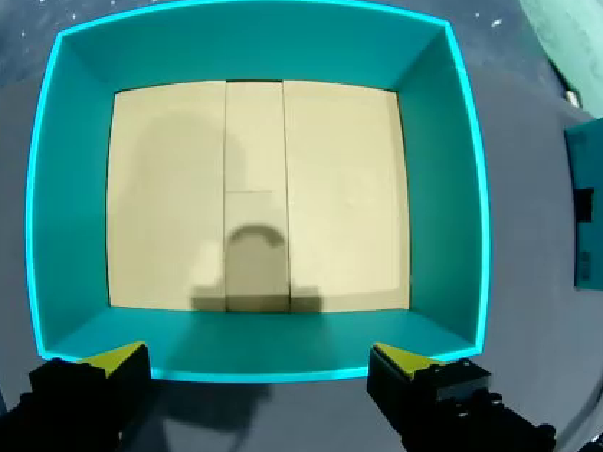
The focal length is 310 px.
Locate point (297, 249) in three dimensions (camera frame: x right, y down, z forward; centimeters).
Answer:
(-0.5, 2.5, 32.6)

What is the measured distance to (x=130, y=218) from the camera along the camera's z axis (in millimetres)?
304

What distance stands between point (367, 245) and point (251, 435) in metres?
0.280

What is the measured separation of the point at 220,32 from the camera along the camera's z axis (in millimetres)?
233

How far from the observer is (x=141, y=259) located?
0.998ft

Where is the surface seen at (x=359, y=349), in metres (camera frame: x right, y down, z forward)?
(0.048, 0.098, 0.228)

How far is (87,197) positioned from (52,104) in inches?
4.32

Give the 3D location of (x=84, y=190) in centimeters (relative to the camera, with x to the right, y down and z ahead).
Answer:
(-22.0, -3.9, 25.4)

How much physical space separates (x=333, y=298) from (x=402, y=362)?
0.239 metres

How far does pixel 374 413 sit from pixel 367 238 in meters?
0.234

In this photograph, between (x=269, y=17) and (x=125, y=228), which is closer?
(x=269, y=17)

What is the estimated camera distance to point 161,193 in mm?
310

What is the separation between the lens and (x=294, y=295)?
1.059ft

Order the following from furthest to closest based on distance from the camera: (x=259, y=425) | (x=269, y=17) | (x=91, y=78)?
(x=259, y=425), (x=91, y=78), (x=269, y=17)

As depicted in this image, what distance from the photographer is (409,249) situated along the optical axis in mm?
344

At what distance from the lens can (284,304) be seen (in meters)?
0.321

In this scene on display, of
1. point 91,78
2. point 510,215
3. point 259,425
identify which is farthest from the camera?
point 510,215

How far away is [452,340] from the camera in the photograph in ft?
0.748

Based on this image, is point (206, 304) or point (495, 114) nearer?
point (206, 304)

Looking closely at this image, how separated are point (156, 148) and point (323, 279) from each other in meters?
0.238

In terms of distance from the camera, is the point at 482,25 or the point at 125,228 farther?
the point at 482,25

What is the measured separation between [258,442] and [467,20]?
72.5cm

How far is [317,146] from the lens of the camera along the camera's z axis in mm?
333
